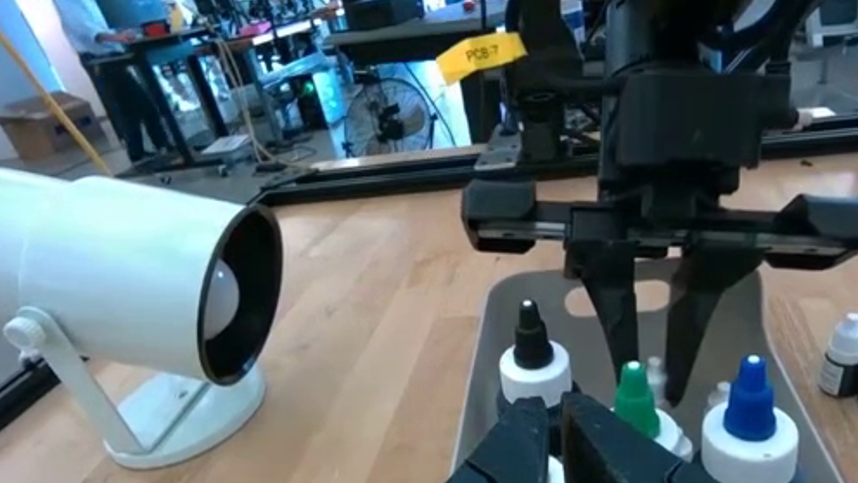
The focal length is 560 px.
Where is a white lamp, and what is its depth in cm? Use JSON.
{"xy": [123, 270], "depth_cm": 27.9}
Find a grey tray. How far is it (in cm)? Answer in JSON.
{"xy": [742, 314], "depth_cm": 36.4}
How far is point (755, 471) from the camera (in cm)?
16.3
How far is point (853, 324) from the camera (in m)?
0.289
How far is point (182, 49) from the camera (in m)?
3.921
